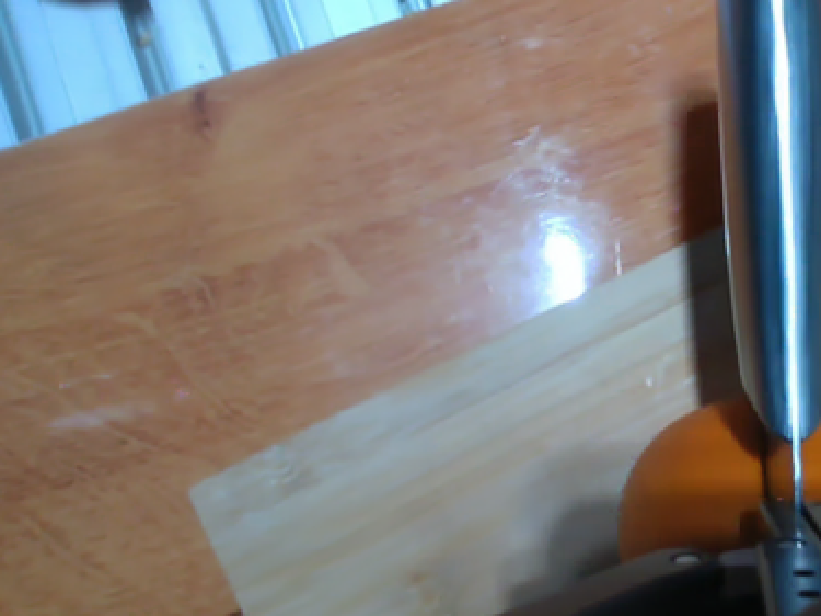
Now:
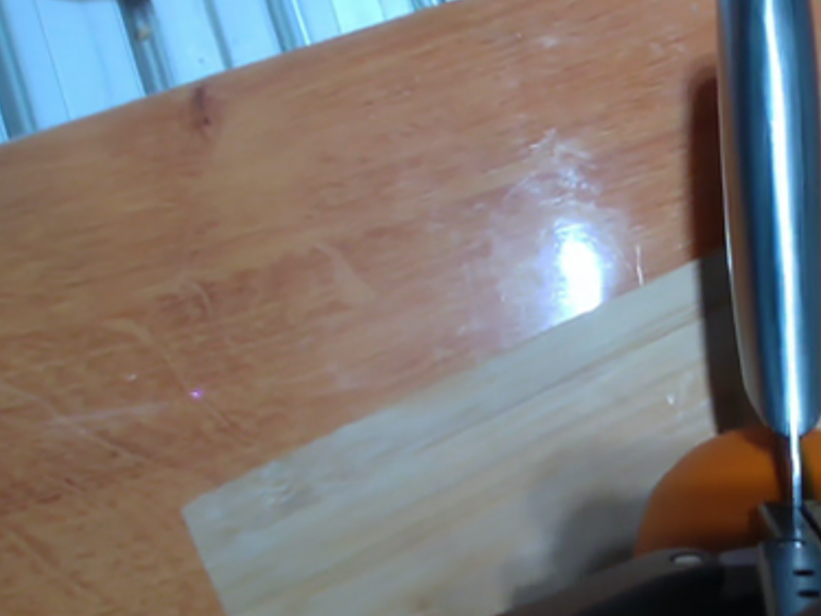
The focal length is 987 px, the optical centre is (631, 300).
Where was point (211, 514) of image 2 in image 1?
[216, 495]
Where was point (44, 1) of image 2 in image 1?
[51, 9]
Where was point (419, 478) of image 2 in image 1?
[414, 458]
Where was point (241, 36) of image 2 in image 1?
[239, 41]
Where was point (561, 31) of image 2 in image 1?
[542, 34]
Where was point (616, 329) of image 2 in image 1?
[598, 316]
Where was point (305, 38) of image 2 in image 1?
[299, 43]
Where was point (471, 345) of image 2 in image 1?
[461, 332]
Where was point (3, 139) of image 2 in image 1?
[12, 142]
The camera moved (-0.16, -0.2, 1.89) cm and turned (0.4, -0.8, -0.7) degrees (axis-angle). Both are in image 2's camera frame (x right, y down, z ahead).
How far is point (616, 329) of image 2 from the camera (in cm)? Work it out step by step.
Same point in image 1: (598, 316)
Lens distortion: small
Without the rotation = (598, 316) rotated by (-0.4, 0.8, 0.7) degrees = (612, 323)
Disparity in y = 323 - 329 = -6 px, too small to triangulate
Estimated depth ≈ 29.9 cm
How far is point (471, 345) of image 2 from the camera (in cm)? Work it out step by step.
Same point in image 1: (461, 332)
Lens distortion: small
Without the rotation = (461, 332) rotated by (-0.4, 0.8, 0.7) degrees = (475, 337)
Disparity in y = 337 - 345 = -8 px, too small to triangulate
Estimated depth ≈ 31.3 cm
